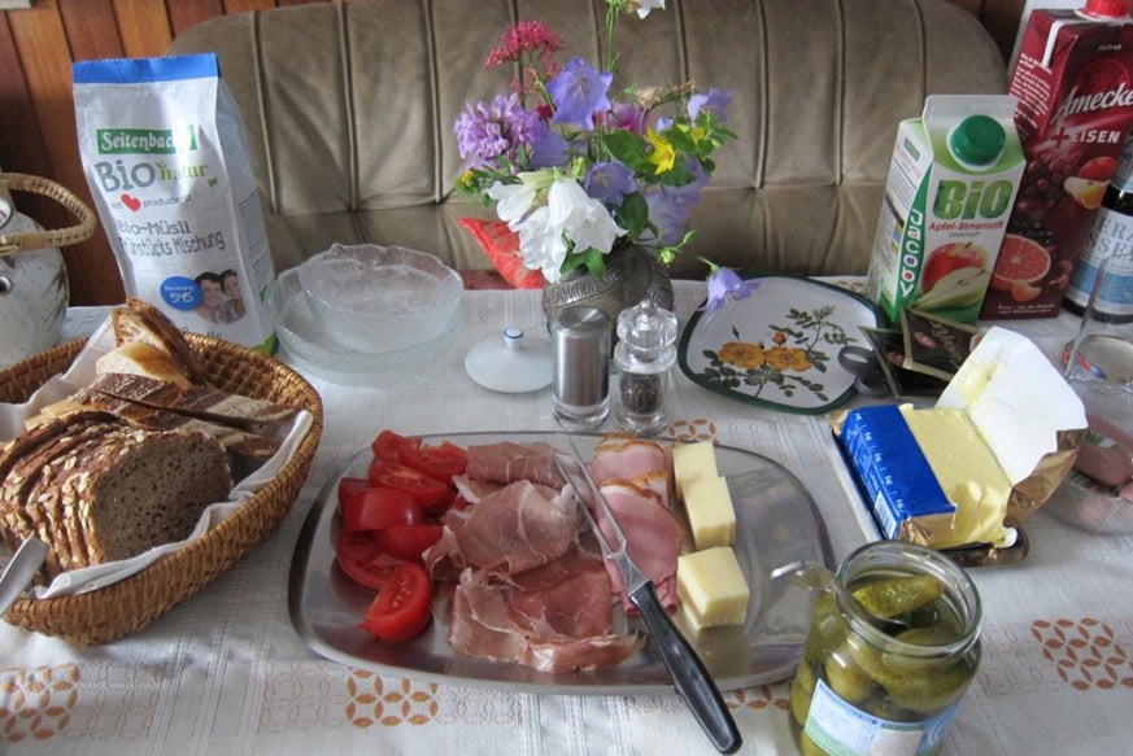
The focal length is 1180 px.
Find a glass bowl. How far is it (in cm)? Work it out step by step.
Pixel: (339, 355)
Edges: (271, 317), (443, 358)
Apparent size = sqrt((443 - 271)^2 + (358 - 317)^2) = 177 px
Physical size: about 15.8 cm
Depth = focal length * physical size / apparent size = 1180 * 15.8 / 177 = 105.3 cm
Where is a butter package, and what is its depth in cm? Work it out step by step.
Pixel: (968, 449)
Edges: (870, 503), (1072, 392)
Apparent size = sqrt((1072 - 870)^2 + (503 - 392)^2) = 230 px
Physical size: about 17.1 cm
Depth = focal length * physical size / apparent size = 1180 * 17.1 / 230 = 87.7 cm
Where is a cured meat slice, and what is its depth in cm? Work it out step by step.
Pixel: (547, 643)
Edges: (453, 615), (643, 638)
Apparent size = sqrt((643 - 453)^2 + (638 - 615)^2) = 191 px
Physical size: about 13.0 cm
Depth = focal length * physical size / apparent size = 1180 * 13.0 / 191 = 80.3 cm
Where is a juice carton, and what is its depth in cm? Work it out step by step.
Pixel: (945, 206)
Edges: (898, 320), (979, 95)
Apparent size = sqrt((979 - 898)^2 + (320 - 95)^2) = 239 px
Physical size: about 21.8 cm
Depth = focal length * physical size / apparent size = 1180 * 21.8 / 239 = 107.6 cm
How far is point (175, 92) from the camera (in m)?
0.986
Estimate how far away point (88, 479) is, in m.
0.777
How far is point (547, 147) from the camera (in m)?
0.939
